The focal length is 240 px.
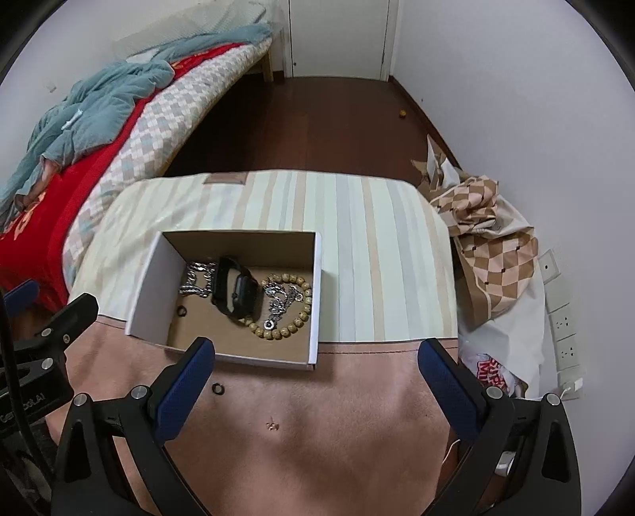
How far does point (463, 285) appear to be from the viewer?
2.023ft

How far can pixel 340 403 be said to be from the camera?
21.8 centimetres

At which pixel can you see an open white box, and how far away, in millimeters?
[145,290], 206 millimeters

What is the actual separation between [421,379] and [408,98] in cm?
193.0

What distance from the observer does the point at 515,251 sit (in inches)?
20.31

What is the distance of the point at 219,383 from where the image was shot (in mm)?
223

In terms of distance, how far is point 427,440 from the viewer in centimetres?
19.3

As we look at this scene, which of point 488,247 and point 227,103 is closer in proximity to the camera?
point 488,247

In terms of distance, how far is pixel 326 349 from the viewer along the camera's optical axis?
0.804 ft

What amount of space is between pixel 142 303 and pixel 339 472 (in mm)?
261

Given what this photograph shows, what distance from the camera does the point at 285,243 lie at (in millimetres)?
243

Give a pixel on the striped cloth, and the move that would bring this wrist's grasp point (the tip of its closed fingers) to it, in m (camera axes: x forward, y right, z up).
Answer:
(369, 254), offset (0.168, 0.065, 0.055)

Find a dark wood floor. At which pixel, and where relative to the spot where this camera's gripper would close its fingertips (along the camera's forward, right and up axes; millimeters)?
(318, 123), offset (1114, 10, 883)

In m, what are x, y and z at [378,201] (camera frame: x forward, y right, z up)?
(0.332, 0.089, 0.096)

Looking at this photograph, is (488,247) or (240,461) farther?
(488,247)

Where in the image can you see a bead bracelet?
[302, 314]

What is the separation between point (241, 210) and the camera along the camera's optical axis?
331 millimetres

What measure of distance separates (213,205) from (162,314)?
0.18 meters

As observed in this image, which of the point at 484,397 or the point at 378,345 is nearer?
the point at 484,397

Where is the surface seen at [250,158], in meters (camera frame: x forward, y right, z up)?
(1.082, -0.321, 0.545)

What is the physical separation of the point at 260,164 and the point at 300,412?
1.09 m

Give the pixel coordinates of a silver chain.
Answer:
(284,300)

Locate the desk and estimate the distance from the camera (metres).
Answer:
(337, 429), 0.205 metres
